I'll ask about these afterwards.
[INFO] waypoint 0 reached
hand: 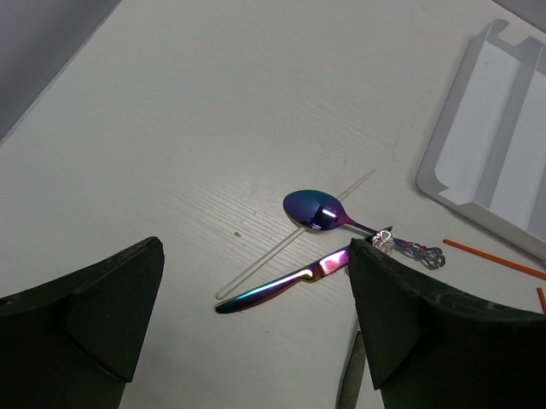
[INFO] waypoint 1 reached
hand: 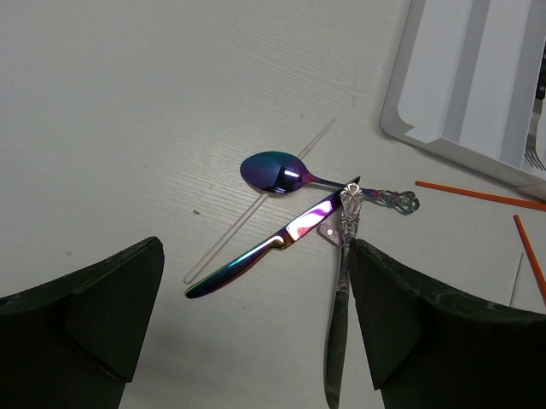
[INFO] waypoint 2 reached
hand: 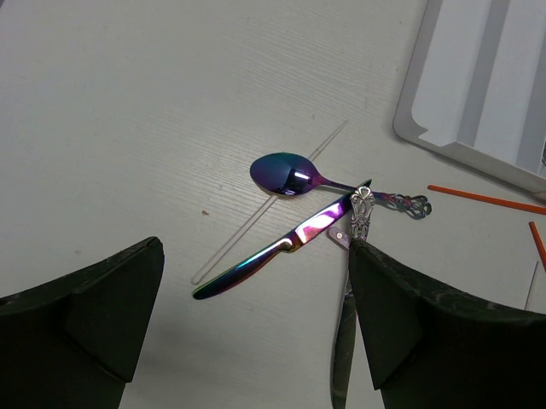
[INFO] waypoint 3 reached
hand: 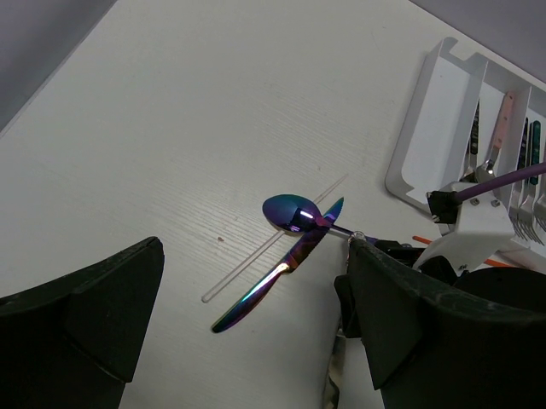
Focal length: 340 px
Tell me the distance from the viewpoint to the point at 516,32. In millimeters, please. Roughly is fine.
520 millimeters
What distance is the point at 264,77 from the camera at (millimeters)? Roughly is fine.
438 millimeters
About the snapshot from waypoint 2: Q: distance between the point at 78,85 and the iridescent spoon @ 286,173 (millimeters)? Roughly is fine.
220 millimeters
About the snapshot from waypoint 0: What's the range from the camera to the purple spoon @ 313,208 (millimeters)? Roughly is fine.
363 millimeters
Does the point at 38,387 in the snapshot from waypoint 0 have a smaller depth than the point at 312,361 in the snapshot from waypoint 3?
yes
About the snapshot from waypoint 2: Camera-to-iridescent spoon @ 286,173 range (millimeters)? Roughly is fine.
333 millimeters
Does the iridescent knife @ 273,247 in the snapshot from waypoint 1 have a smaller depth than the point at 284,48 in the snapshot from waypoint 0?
yes
